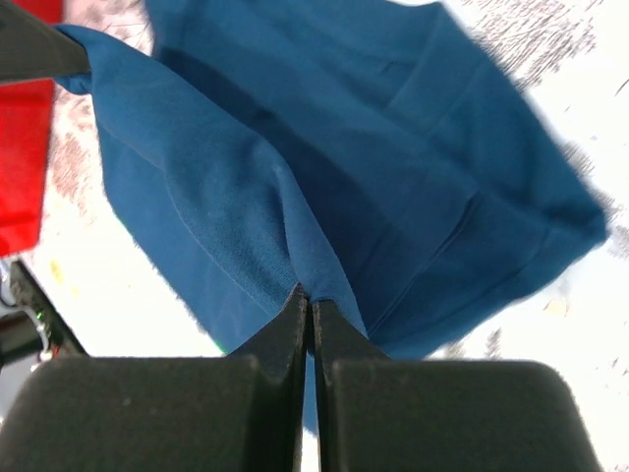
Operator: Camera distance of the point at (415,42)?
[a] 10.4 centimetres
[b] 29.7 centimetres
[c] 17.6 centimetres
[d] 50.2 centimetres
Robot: [c]
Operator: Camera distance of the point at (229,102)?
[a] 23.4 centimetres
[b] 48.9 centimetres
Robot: [a]
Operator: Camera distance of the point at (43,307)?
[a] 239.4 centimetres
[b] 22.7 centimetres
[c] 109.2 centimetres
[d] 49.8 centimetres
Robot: [d]
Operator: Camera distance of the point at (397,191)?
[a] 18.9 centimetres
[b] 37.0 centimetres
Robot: [a]
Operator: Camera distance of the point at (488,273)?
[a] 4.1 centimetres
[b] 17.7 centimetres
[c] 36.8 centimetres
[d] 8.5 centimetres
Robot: [b]
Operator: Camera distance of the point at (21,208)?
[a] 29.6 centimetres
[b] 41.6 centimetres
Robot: [b]
